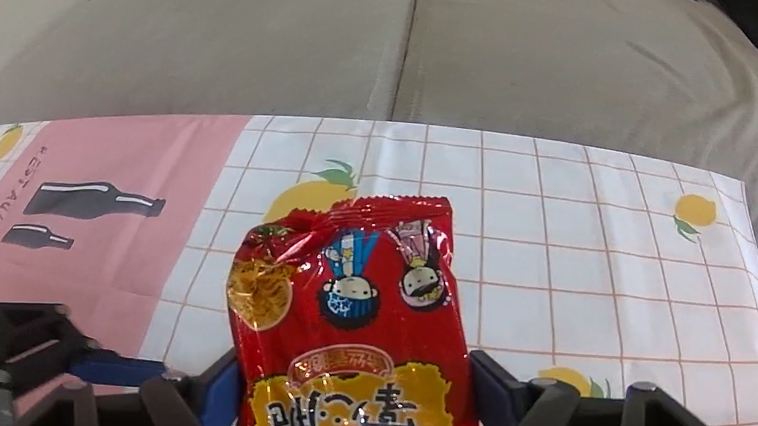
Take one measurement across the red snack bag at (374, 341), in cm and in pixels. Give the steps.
Actual size ≈ 6.2 cm
Opposite edges: (236, 344), (464, 340)
Size in the image = √((464 − 236)² + (344 − 340)²) = 228 px
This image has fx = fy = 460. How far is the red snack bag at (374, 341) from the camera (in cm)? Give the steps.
Distance from the camera = focal length × actual size ÷ size in the image = 460 × 6.2 ÷ 228 = 12.5 cm
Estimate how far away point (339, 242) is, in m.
0.131
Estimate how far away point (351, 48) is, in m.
0.487
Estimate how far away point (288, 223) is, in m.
0.136
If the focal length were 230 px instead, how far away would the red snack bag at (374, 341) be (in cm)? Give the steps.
Distance from the camera = focal length × actual size ÷ size in the image = 230 × 6.2 ÷ 228 = 6.3 cm
